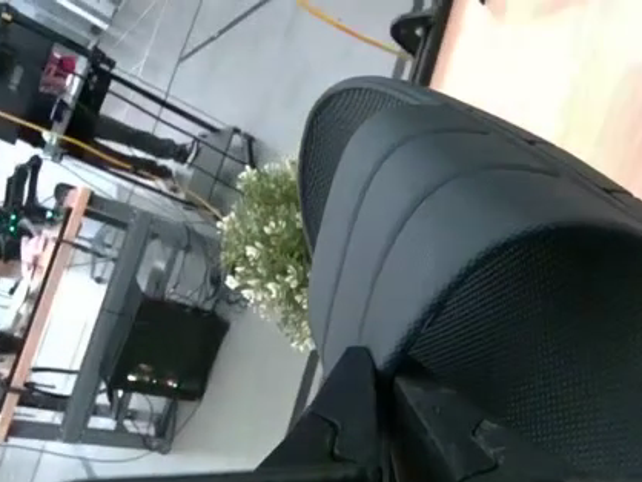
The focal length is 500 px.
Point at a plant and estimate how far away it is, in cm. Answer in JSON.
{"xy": [263, 238], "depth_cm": 41.0}
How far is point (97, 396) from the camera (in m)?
2.516
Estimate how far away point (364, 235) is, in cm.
11.5
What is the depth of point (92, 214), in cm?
254.1
